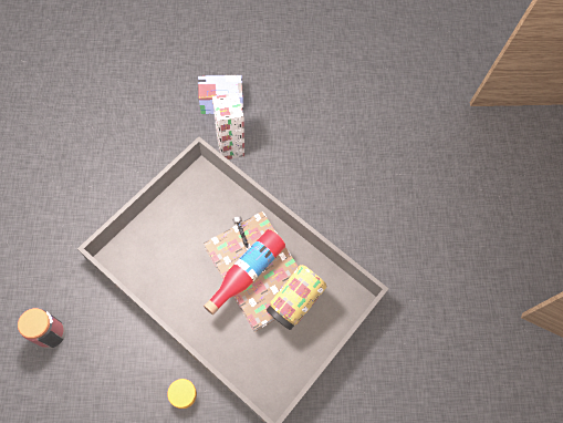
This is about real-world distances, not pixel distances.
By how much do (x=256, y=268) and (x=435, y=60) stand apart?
852 mm

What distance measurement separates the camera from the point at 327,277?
4.544ft

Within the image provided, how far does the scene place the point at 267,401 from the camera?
1.27 meters

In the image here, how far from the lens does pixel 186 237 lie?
4.620ft

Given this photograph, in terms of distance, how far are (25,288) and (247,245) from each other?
528 mm

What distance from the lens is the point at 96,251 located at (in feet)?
4.51

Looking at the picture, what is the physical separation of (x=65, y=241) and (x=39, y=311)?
0.765 feet

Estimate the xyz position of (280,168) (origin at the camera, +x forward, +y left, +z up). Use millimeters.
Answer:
(1499, 3, 112)

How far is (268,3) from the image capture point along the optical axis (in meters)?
1.72

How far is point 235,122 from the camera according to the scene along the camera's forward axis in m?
1.34

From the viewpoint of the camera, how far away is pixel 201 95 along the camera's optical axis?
1.49 metres

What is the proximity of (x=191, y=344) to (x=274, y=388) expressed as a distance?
0.21m

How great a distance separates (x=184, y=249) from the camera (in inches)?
54.94

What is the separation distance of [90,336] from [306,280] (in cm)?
51.5

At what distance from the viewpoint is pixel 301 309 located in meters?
1.25

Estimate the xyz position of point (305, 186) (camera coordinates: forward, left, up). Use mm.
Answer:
(1482, -63, 65)

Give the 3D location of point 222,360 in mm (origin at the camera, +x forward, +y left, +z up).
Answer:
(1296, 133, -339)
